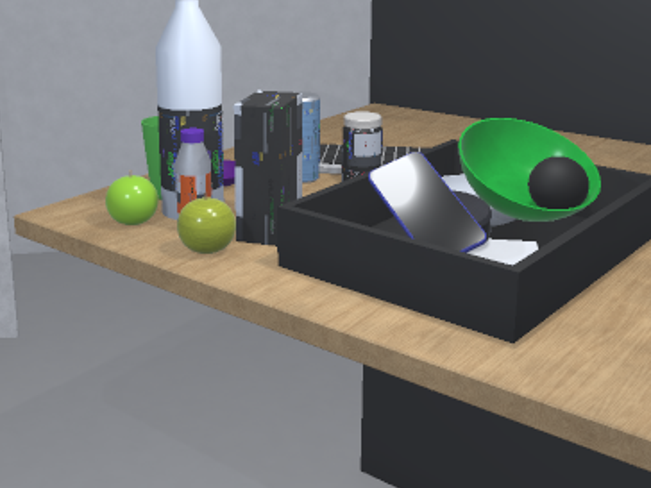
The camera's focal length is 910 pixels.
Is the spot at (524,270) more than 70 inches from where the picture was taken?
a: No
b: Yes
a

Seen from the camera, which is farther off, the box seen at (267,161) or the jar seen at (362,143)?
a: the jar
b: the box
a

depth from camera for the bottle seen at (192,168)
a: 134.0 inches
b: 78.0 inches
c: 45.4 inches
d: 26.4 inches
c

What distance separates the spot at (512,138) from the bottle seen at (192,168)?
a: 34.5 inches
b: 3.9 inches
c: 16.7 inches
d: 8.0 inches
c

What distance is there between the box seen at (267,161) and the jar seen at (362,143)?
a: 5.8 inches
b: 10.6 inches
c: 3.1 inches
d: 1.7 inches
b

What's the distance between the spot at (524,270) and the spot at (124,336)?
a: 162.9 inches
b: 84.8 inches
c: 312.9 inches
b

nearer the camera? the spot at (67,469) or the spot at (313,118)
a: the spot at (67,469)
b: the spot at (313,118)
b

Which one is deeper in the image, the spot at (499,297) or the spot at (124,336)?
a: the spot at (124,336)
b: the spot at (499,297)
a

